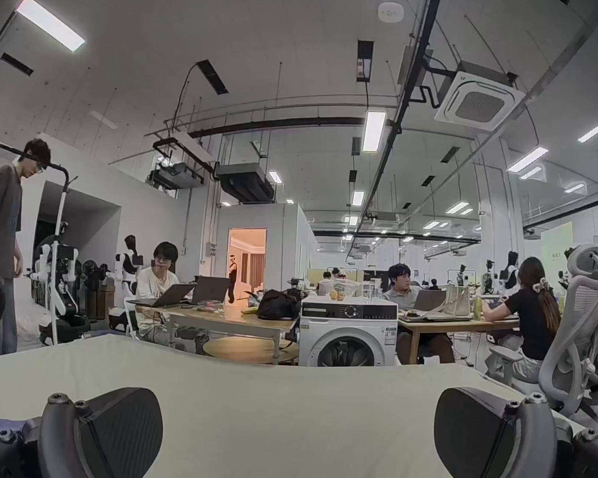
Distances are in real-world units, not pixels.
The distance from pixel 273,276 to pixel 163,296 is 5.22 m.
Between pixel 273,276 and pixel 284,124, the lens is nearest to pixel 284,124.
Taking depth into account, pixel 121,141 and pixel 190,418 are 8.68 m apart.
